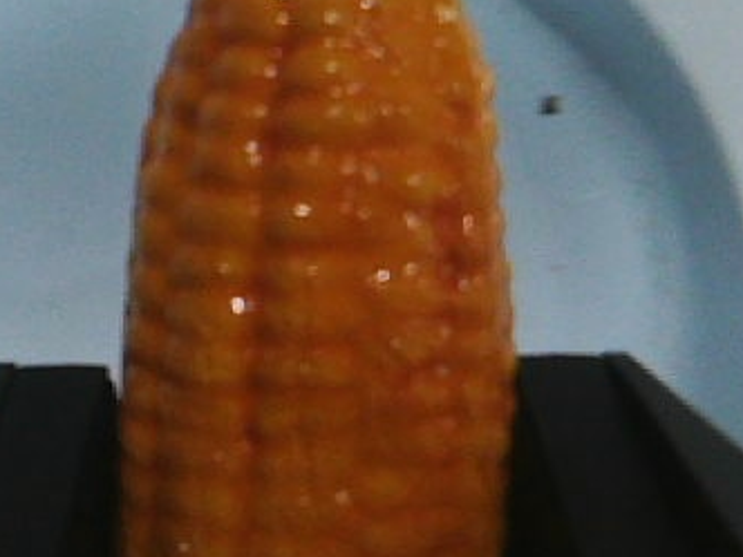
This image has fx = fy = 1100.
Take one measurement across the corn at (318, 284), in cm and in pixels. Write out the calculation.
Actual size: about 3.6 cm
Edge pixels: (130, 281), (506, 288)
Size in the image = sqrt((506 - 130)^2 + (288 - 281)^2) = 376 px
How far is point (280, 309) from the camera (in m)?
0.096
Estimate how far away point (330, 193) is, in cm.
9.7
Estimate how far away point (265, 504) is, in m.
0.094
